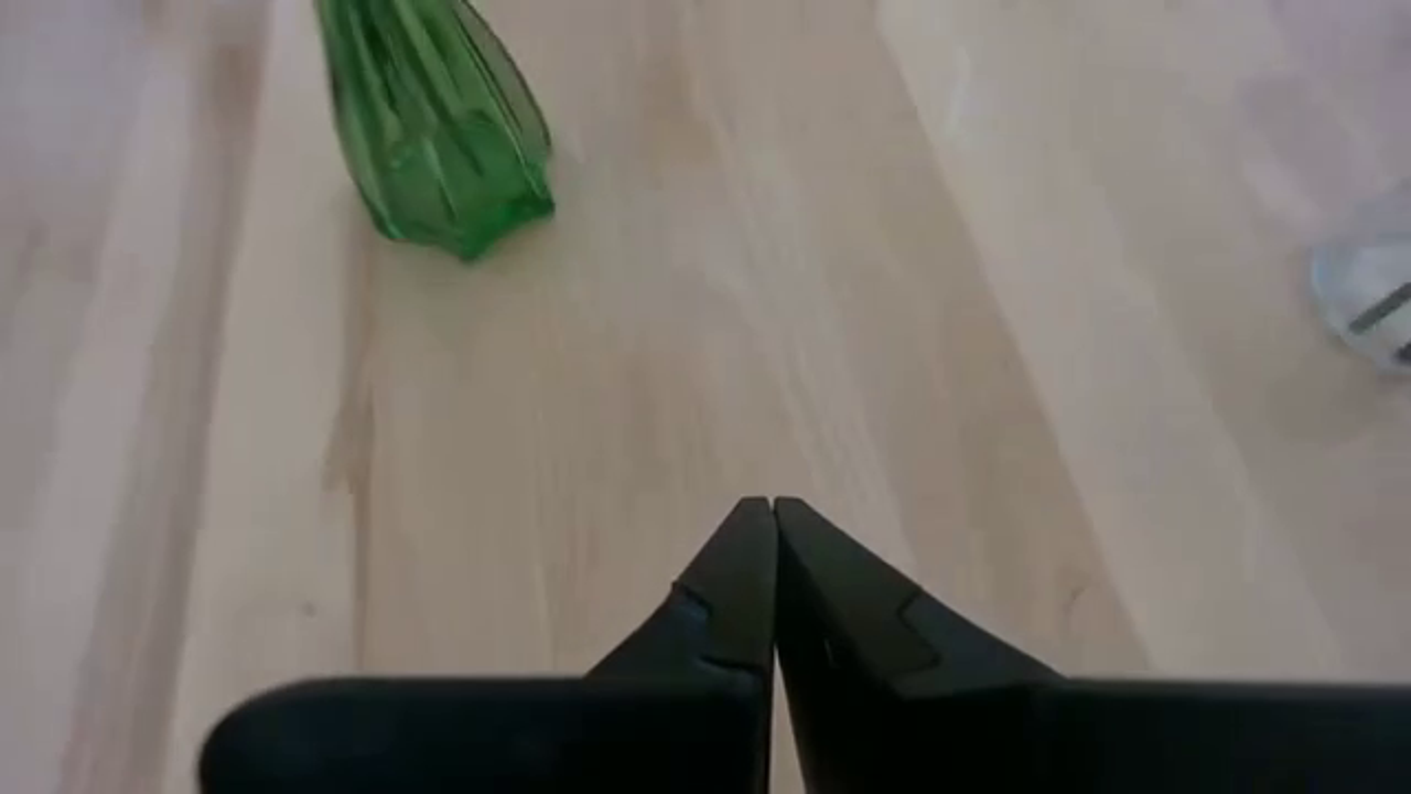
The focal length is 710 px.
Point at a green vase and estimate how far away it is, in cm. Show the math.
Location: (444, 131)
Edges: (341, 138), (537, 105)
Apparent span = √((537 - 341)² + (138 - 105)²) = 199 px
Real span ≈ 5.7 cm
Depth = focal length · real span / apparent span = 710 · 5.7 / 199 = 20.3 cm
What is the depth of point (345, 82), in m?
0.192
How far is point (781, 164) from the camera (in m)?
0.236
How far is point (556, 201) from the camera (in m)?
0.232
